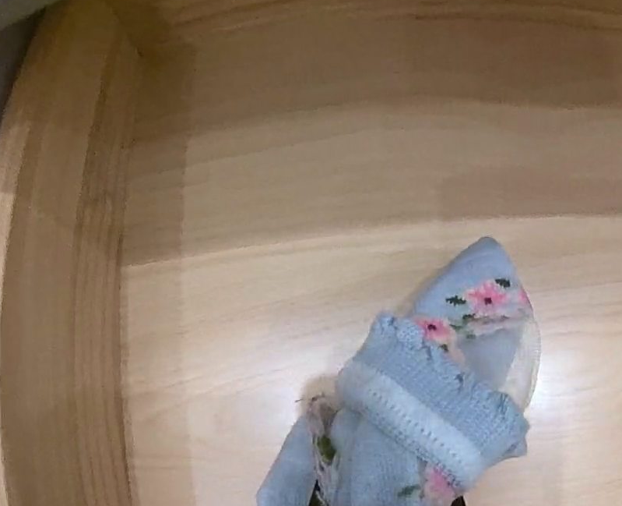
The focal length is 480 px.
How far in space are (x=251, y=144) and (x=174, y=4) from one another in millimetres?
73

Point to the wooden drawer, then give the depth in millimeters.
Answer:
[51,325], 127 millimeters

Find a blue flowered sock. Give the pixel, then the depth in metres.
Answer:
[416, 418], 0.096 metres

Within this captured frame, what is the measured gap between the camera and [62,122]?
142 millimetres

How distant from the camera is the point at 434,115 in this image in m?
0.193

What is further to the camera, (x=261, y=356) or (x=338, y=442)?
(x=261, y=356)

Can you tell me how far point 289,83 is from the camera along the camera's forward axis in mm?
206

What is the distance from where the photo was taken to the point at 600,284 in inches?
6.37

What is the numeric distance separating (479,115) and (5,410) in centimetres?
19.9

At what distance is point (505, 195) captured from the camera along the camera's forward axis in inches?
7.00

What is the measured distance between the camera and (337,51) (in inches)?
8.17

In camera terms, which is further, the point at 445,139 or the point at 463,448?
the point at 445,139

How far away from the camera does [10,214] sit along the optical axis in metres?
0.119

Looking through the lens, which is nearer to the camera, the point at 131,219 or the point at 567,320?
the point at 567,320

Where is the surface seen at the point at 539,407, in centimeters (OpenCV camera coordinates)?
(8.1, 5.3, 15.0)

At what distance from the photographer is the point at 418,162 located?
0.186 metres

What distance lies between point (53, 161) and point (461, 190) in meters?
0.146

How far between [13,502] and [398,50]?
0.724 ft

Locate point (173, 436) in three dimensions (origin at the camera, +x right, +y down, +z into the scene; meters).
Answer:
(-0.052, 0.064, 0.162)
